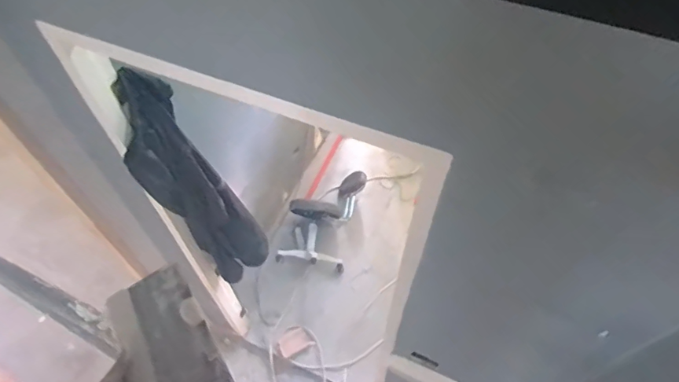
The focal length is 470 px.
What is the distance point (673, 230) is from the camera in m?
0.877

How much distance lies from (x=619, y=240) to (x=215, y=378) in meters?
0.810

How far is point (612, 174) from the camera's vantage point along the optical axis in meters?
0.949

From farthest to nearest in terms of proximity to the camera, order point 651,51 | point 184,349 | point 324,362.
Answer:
point 324,362 → point 651,51 → point 184,349

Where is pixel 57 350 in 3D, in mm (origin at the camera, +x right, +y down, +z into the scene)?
(-1421, 807, 2369)

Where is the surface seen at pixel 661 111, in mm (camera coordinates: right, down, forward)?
(601, -149, 877)

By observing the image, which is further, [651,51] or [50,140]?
[50,140]

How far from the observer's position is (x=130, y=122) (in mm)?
1228

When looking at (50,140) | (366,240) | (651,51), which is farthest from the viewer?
(366,240)

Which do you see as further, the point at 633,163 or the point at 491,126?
the point at 491,126

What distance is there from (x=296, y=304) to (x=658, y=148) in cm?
194.0

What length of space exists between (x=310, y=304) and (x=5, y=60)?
1.994 m

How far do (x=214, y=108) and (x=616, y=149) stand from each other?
51.42 inches

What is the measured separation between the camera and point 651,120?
2.923 feet

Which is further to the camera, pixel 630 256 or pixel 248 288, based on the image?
pixel 248 288

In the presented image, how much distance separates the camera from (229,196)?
5.298 ft

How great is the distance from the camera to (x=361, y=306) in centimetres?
255.5

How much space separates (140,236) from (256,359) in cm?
100.7

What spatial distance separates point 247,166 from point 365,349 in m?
1.118

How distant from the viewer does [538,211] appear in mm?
1043

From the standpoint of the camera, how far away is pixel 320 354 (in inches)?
95.68

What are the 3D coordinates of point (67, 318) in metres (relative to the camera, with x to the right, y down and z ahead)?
(-0.533, 0.250, 0.919)

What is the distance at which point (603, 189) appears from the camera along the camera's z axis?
0.964 m
